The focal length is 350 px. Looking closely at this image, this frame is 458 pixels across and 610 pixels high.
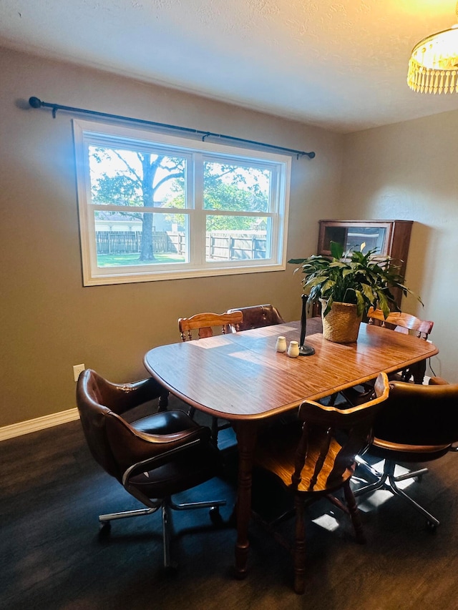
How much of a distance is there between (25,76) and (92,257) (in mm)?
1192

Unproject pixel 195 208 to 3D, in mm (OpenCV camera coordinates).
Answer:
(-298, -864, 3088)

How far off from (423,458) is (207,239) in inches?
93.9

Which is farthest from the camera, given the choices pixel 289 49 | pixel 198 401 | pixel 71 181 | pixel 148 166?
pixel 148 166

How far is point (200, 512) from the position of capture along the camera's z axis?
1815mm

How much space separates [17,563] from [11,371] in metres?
1.24

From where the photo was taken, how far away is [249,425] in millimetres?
1321

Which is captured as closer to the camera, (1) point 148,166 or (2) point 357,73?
(2) point 357,73

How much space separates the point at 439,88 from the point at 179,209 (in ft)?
6.53

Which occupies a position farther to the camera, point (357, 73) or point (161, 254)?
point (161, 254)

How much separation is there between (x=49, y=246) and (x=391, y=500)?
8.76 ft

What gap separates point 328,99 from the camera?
284cm

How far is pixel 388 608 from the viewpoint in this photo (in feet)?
4.50

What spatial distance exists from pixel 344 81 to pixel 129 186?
69.4 inches

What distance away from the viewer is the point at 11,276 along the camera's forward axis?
2.29 metres

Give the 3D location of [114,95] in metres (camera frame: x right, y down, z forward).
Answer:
(-0.82, -1.50, 2.46)

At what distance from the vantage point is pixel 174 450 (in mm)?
1354

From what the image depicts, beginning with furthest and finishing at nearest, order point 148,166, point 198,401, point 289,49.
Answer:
point 148,166 > point 289,49 > point 198,401

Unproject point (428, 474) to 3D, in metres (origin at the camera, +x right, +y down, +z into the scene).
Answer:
(1.24, 1.06, 2.15)

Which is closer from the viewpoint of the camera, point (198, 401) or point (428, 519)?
point (198, 401)

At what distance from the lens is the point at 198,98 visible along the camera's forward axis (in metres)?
2.83

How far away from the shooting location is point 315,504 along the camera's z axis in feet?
6.16

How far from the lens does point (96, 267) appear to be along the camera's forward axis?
8.81ft
